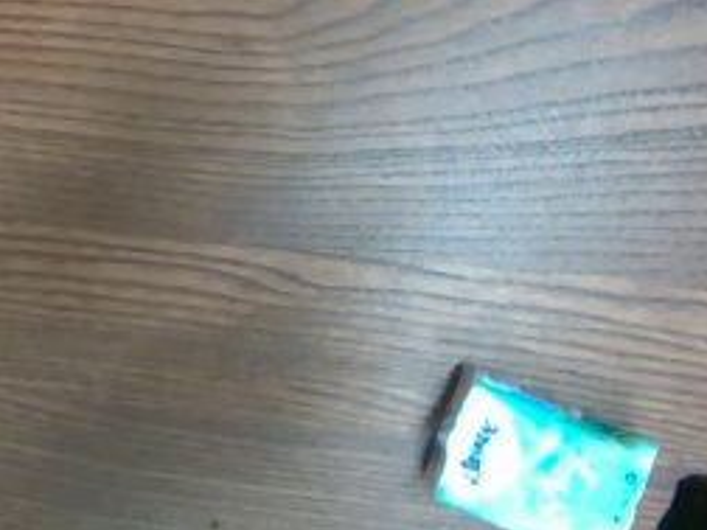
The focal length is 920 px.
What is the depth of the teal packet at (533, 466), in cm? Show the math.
True size ~ 7.7 cm
Edge pixels: (439, 427), (636, 509)
Apparent size = sqrt((636 - 439)**2 + (509 - 427)**2) = 213 px
Distance from the camera = focal length * true size / apparent size = 920 * 7.7 / 213 = 33.3 cm
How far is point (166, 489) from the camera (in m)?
0.38
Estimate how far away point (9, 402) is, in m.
0.39
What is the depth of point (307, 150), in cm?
38.2
